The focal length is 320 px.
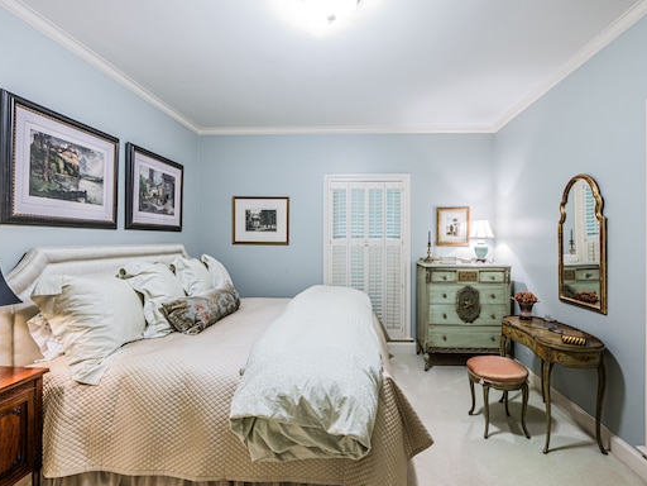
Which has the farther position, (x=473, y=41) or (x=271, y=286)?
(x=271, y=286)

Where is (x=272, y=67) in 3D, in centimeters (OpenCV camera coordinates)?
(-40, -140, 255)

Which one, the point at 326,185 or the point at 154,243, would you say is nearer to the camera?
the point at 154,243

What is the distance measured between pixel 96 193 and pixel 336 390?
2.42 meters

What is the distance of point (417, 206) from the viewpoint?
380cm

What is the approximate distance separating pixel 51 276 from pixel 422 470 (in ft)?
8.05

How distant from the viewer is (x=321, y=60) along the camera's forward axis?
240 centimetres

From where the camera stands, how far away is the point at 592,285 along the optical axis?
2.11 m

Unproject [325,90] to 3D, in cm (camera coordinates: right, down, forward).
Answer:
(3, -141, 291)

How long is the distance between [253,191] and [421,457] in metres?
3.23

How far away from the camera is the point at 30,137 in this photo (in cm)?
209

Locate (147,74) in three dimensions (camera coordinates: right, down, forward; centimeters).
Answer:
(-146, -142, 276)

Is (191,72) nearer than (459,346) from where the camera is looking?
Yes

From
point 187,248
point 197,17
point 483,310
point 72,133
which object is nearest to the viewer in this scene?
point 197,17

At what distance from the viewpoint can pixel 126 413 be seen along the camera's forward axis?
5.53 ft

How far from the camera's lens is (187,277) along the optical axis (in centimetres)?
284

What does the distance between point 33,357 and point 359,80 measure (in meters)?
2.95

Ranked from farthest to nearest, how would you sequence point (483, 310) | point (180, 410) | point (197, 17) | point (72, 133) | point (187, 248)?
point (187, 248) > point (483, 310) > point (72, 133) > point (197, 17) > point (180, 410)

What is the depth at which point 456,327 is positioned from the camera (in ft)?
10.6

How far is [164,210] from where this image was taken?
3435mm

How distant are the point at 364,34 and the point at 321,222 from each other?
7.21 feet

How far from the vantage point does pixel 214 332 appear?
2.26 m

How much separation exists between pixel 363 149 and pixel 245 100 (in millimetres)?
1452
